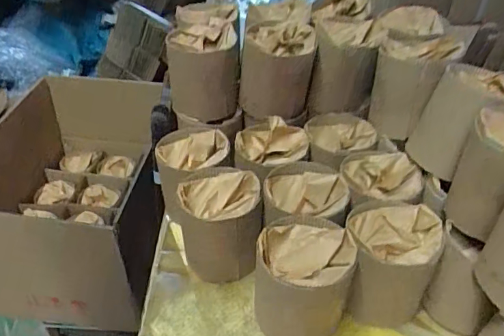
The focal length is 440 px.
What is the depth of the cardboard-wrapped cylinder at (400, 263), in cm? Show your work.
Opposite edges: (394, 201), (394, 327)
True size ≈ 15.1 cm
Apparent size = 327 − 201 = 126 px
Distance = focal length × true size / apparent size = 440 × 15.1 / 126 = 52.7 cm
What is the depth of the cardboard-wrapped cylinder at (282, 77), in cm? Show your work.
Opposite edges: (287, 20), (287, 121)
True size ≈ 15.3 cm
Apparent size = 121 − 20 = 101 px
Distance = focal length × true size / apparent size = 440 × 15.3 / 101 = 66.7 cm
